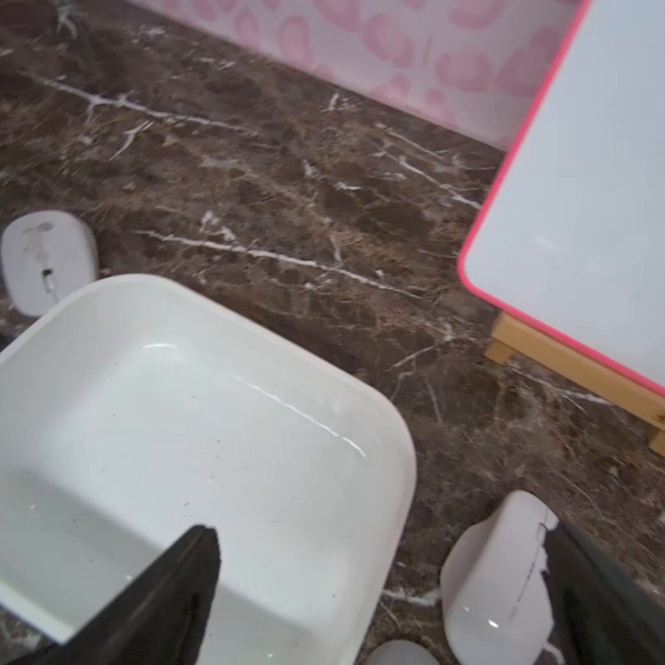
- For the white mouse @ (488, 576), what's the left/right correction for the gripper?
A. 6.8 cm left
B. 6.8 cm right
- B
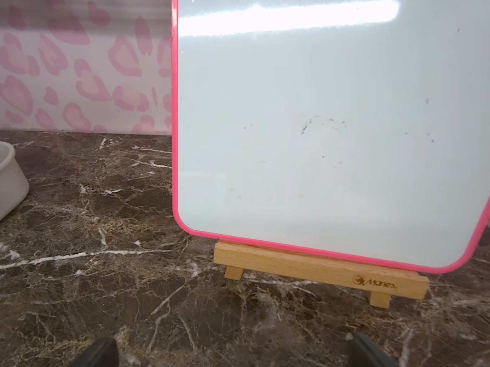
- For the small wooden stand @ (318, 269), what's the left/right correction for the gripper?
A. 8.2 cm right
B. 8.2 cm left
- A
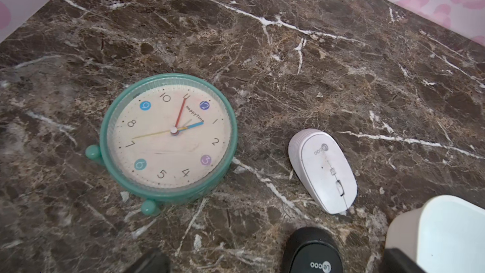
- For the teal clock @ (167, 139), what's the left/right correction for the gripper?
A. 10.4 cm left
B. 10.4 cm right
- A
